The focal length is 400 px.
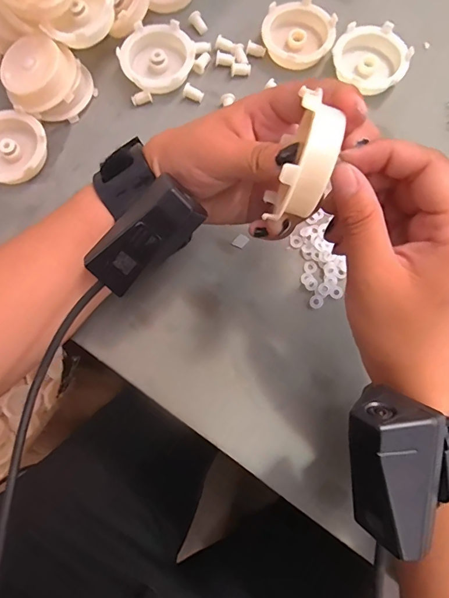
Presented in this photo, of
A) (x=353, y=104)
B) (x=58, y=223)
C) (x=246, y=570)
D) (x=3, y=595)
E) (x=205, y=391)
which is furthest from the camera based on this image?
(x=246, y=570)

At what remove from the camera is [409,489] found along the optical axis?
0.544ft

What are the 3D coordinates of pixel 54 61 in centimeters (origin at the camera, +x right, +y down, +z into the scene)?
(-12.4, -17.3, 28.9)

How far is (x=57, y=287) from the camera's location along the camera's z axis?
23.9cm

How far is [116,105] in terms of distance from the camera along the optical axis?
324mm

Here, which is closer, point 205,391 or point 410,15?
point 205,391

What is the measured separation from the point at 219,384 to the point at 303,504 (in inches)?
3.63

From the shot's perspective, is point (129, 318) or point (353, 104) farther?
point (129, 318)

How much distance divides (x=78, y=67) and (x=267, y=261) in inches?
8.29

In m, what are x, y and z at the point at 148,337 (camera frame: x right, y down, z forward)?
(-0.053, 0.027, 0.278)

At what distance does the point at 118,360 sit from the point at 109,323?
1.06 inches

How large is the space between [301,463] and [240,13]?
366 millimetres

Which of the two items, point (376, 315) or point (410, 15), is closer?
point (376, 315)

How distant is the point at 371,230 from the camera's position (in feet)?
0.586

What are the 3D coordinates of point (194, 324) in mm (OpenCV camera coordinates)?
(-21, 18, 280)

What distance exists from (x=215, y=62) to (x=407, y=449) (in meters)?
0.318

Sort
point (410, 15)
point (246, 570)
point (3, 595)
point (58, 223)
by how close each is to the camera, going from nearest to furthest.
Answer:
point (58, 223) < point (3, 595) < point (410, 15) < point (246, 570)

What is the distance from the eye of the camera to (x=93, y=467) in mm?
406

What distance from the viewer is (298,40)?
327 mm

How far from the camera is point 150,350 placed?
0.905 ft

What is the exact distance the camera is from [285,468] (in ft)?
0.845

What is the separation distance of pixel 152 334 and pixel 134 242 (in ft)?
0.284

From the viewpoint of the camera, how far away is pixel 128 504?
0.393 meters
